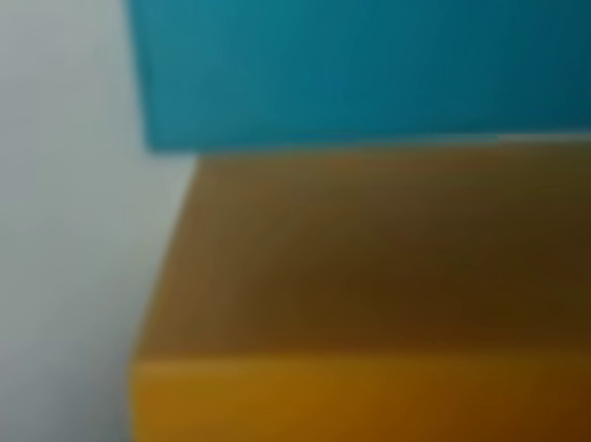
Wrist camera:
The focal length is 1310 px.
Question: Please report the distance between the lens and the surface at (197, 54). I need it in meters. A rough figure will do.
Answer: 0.08m

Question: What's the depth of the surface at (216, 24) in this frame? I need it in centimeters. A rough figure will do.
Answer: 8cm

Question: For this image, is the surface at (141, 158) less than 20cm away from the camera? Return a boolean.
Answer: True

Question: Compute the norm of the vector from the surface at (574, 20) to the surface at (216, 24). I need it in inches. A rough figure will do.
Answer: 1in

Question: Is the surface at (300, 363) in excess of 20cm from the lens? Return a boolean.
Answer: False

